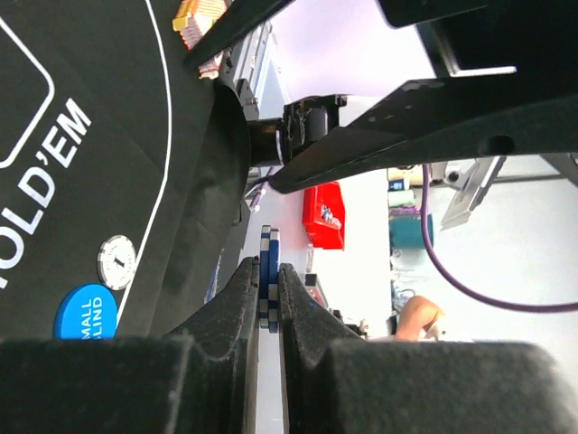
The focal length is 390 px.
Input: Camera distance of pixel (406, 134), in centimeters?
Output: It's roughly 12.8 cm from the lens.
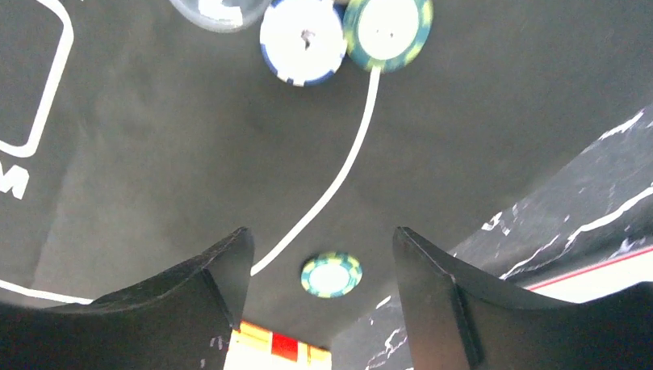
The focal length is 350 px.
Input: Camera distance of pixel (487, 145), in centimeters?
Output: It's roughly 19.6 cm from the lens.
